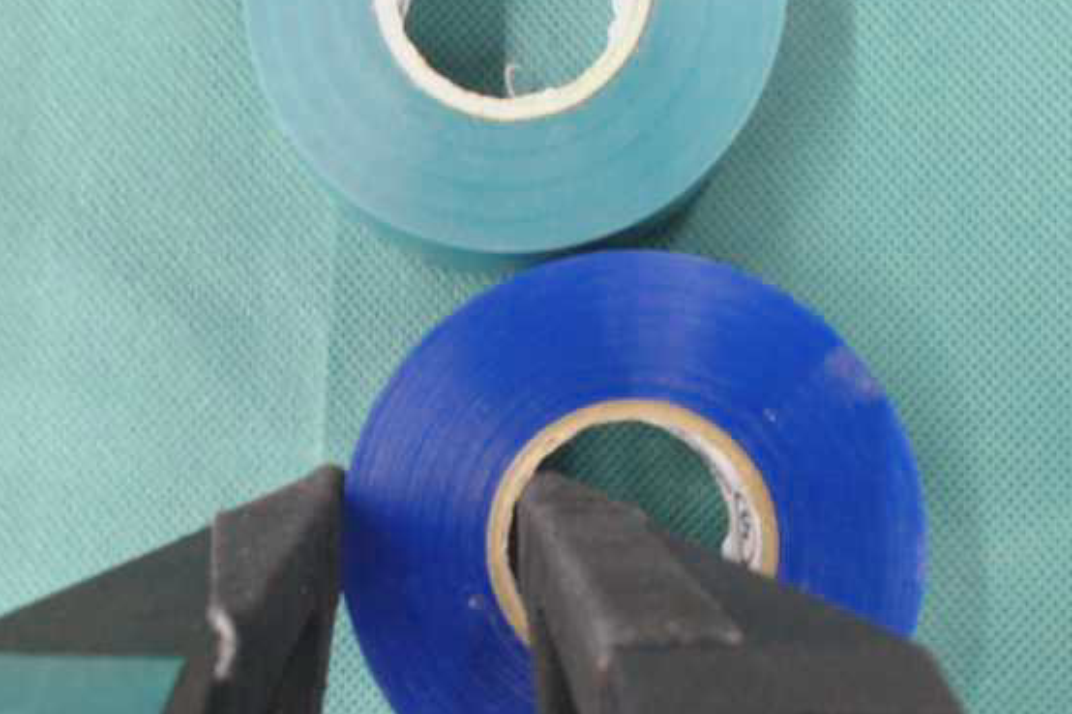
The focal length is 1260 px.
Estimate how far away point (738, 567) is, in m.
0.110
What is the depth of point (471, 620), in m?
0.148
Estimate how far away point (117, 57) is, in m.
0.188
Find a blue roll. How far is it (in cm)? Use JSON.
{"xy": [554, 169], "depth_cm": 16.4}
